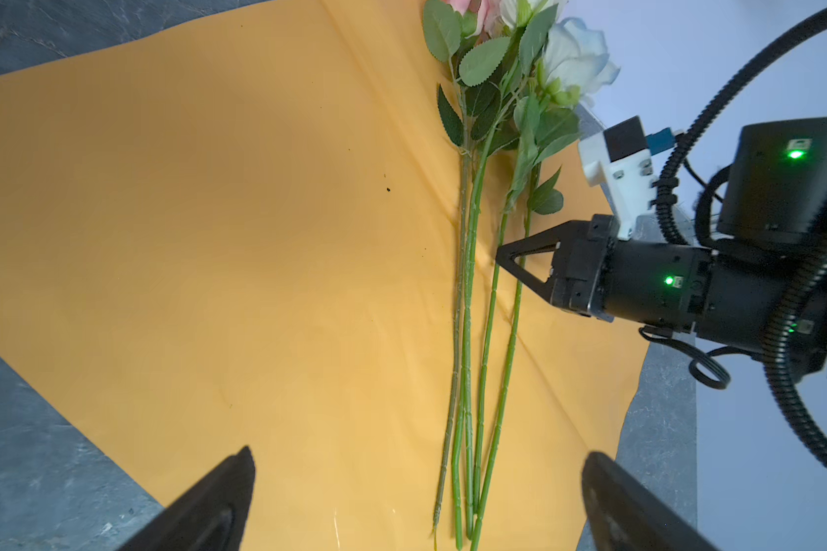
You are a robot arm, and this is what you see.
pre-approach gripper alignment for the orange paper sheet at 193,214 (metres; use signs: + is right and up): (-0.131, +0.031)
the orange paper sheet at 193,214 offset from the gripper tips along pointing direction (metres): 0.144
